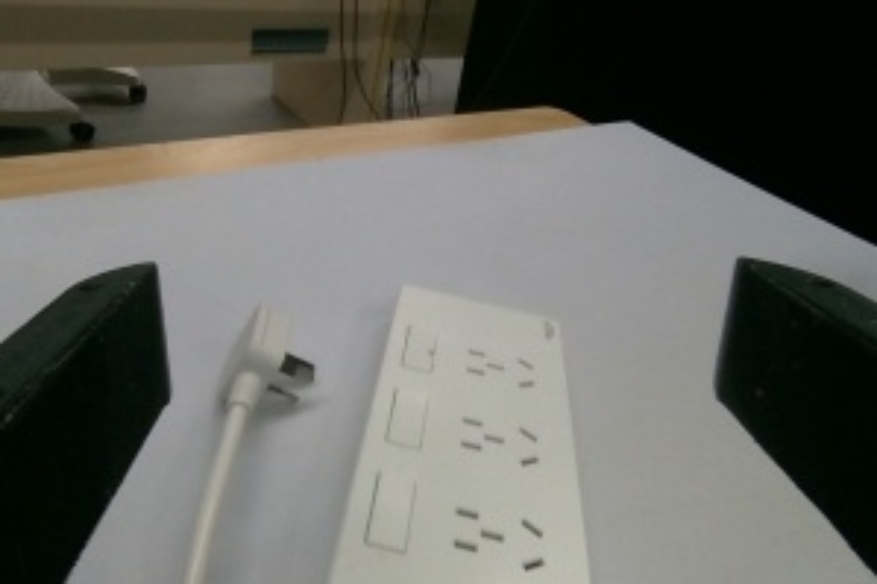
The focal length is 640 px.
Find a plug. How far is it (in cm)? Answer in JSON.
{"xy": [262, 365], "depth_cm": 26.2}
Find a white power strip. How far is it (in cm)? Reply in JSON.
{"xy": [464, 520], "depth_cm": 22.2}
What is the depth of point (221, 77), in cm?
223.9
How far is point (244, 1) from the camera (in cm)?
143.4
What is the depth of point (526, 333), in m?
0.32
